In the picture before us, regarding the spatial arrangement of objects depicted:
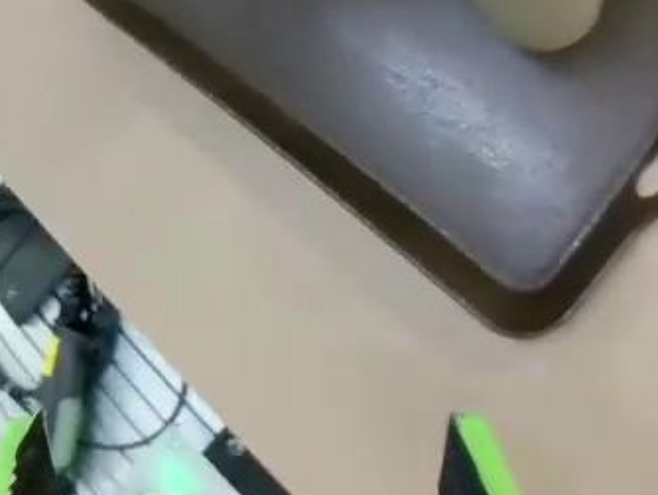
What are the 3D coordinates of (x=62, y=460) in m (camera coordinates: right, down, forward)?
(-0.247, 0.203, 0.620)

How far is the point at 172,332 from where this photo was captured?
0.455m

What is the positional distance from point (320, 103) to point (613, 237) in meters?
0.183

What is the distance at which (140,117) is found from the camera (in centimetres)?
46.5

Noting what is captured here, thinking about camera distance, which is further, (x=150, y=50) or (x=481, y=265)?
(x=150, y=50)

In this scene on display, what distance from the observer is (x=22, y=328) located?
68.5cm

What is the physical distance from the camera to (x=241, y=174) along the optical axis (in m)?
0.438

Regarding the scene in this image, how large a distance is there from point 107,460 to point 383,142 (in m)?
0.436

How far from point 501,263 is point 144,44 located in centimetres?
25.7

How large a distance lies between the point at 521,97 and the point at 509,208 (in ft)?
0.196

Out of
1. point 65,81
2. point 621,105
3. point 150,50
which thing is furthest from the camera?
point 65,81

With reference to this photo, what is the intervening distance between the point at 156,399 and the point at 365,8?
0.401 m

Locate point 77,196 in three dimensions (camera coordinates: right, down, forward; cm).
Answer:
(-17.7, -3.6, 48.4)

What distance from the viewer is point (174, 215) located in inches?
17.94

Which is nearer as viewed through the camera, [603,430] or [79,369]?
[603,430]

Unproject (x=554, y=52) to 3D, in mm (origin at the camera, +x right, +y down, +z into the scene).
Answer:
(124, -104, 367)

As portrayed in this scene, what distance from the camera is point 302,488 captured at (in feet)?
1.387

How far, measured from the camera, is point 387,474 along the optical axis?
404 millimetres

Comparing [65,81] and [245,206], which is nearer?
[245,206]

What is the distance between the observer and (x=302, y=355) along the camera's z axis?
16.66 inches

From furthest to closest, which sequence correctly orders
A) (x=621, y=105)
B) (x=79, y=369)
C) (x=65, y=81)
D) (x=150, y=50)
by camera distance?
(x=79, y=369) → (x=65, y=81) → (x=150, y=50) → (x=621, y=105)

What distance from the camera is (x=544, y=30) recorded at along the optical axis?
0.324m
